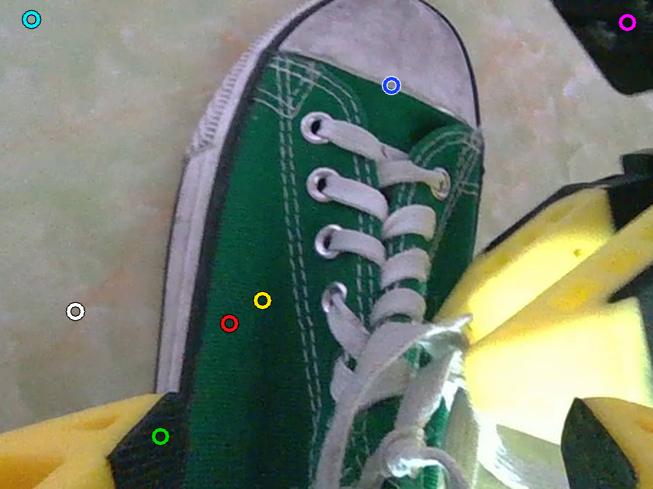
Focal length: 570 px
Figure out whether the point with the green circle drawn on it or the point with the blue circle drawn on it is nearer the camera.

point with the green circle drawn on it

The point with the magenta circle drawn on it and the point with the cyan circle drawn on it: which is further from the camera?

point with the cyan circle drawn on it

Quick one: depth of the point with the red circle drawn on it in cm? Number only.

13.7

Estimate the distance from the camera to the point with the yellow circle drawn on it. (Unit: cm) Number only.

14.1

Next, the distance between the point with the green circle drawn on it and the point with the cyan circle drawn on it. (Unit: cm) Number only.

13.9

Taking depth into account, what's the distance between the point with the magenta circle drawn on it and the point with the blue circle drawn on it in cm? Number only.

6.7

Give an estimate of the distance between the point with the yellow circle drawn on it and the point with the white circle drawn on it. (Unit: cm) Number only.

4.9

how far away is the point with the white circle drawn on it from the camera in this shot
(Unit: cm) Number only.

15.0

